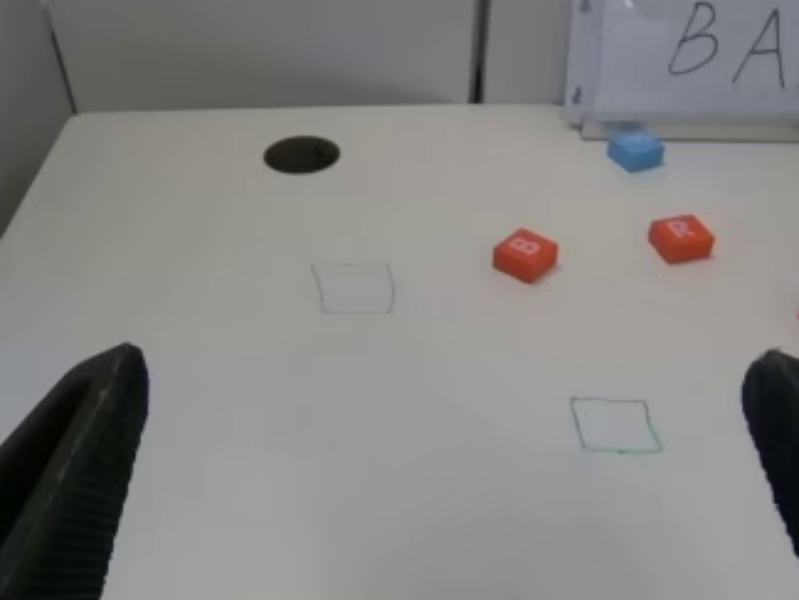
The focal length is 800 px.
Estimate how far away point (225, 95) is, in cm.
69.5
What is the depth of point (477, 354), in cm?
45.6
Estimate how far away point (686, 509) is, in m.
0.38
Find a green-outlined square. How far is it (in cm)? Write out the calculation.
Location: (615, 428)
Edge pixels: (575, 425), (652, 425)
Apparent size = 652 - 575 = 77 px
True size ~ 4.0 cm
Depth = focal length * true size / apparent size = 800 * 4.0 / 77 = 41.6 cm
